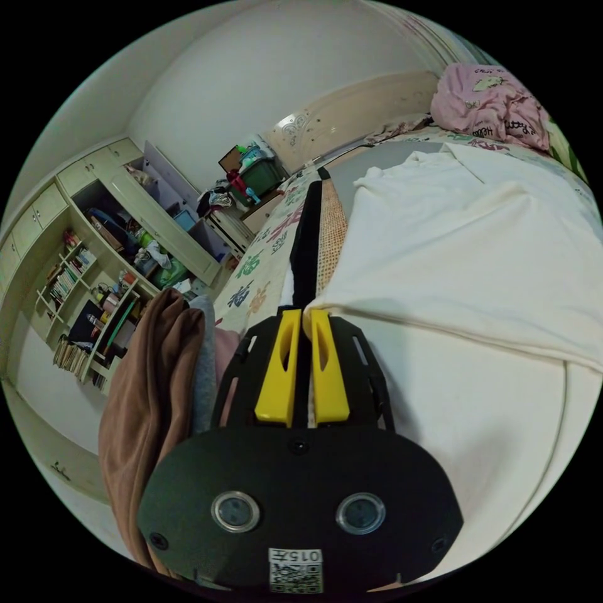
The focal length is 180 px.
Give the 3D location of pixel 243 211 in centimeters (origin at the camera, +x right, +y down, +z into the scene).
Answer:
(-86.9, -139.6, 225.6)

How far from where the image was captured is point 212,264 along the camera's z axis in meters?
2.791

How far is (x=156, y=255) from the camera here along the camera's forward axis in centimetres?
189.8

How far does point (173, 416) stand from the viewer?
0.140 m

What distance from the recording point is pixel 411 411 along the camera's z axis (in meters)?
0.113

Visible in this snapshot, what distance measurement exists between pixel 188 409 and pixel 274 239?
0.601 m

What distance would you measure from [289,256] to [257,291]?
11.8 cm

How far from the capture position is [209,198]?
194.4 centimetres

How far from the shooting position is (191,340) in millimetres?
212

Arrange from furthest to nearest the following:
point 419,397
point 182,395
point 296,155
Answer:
point 296,155
point 182,395
point 419,397

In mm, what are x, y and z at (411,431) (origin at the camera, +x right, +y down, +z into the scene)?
(86, 97, 105)

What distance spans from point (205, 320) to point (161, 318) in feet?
0.220

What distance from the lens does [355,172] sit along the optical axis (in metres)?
0.640

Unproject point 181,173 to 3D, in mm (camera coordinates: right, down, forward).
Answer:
(-2025, -2253, 1990)

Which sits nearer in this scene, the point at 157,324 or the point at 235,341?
the point at 157,324

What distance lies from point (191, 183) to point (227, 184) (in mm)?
864

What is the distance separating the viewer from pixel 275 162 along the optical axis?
73.46 inches

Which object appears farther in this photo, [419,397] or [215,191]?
[215,191]

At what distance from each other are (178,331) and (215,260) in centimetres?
314.2

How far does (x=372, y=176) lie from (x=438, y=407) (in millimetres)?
533

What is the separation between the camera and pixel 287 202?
1.023m

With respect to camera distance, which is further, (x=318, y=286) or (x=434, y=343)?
(x=318, y=286)

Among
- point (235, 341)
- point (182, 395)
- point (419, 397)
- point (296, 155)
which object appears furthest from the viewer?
point (296, 155)
